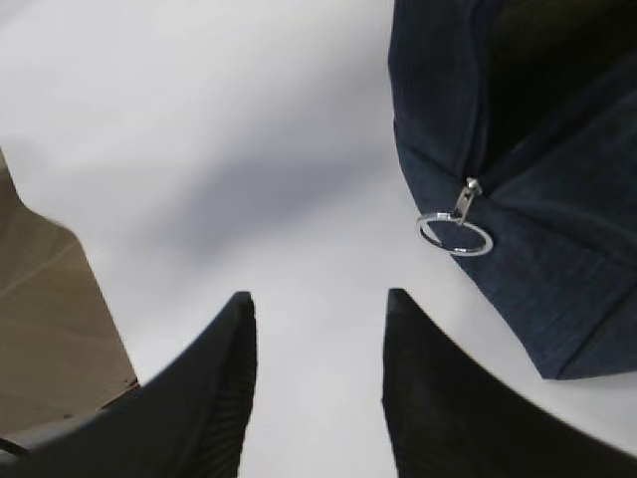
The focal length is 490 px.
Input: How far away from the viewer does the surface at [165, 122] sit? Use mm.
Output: Approx. 337 millimeters
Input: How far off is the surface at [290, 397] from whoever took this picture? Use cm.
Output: Approx. 23.8 centimeters
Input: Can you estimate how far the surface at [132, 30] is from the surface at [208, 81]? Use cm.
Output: Approx. 9.8 centimeters
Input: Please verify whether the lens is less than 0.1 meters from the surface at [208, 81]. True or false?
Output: False
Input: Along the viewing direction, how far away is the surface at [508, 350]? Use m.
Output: Approx. 0.228 meters
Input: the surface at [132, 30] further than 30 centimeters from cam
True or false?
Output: True
